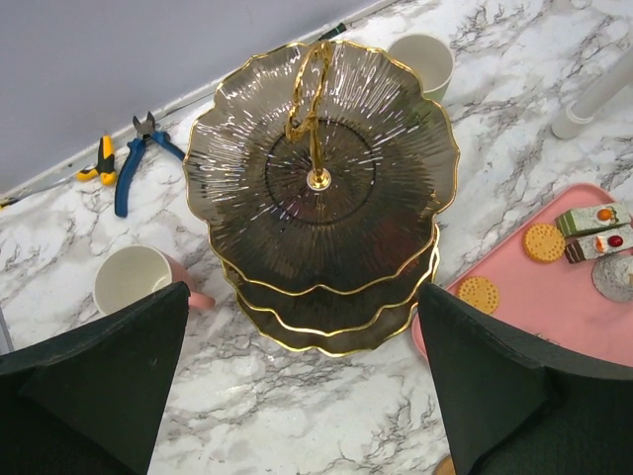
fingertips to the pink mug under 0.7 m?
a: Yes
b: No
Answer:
a
